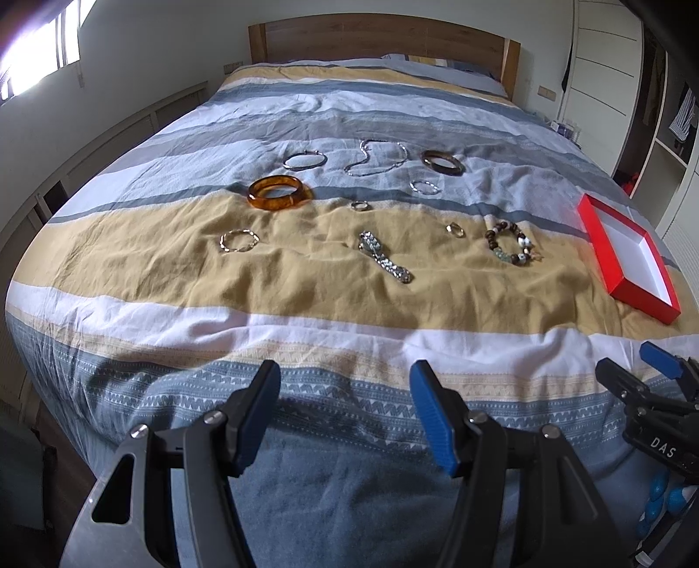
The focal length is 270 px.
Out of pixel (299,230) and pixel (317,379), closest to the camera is pixel (317,379).
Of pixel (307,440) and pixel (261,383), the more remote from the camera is pixel (307,440).
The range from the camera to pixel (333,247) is 10.0 inches.
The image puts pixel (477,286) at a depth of 8.5 inches.
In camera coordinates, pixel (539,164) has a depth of 17.0 inches.
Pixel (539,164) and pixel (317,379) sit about 24.8 inches from each other.
